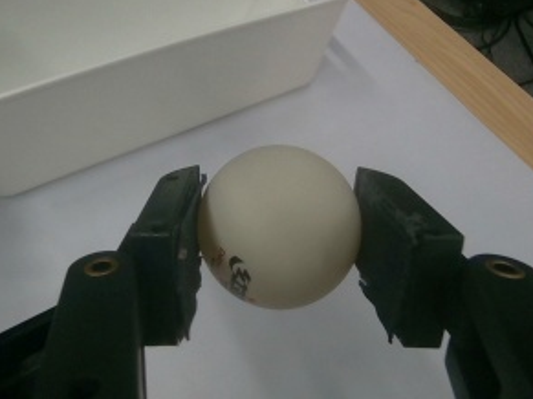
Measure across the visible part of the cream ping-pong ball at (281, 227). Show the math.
Actual span ≈ 3.6 cm
Edge pixels: (198, 227), (359, 227)
Apparent span = 359 - 198 = 161 px
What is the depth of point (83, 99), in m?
0.220
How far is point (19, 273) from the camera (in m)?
0.242
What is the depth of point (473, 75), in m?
0.399
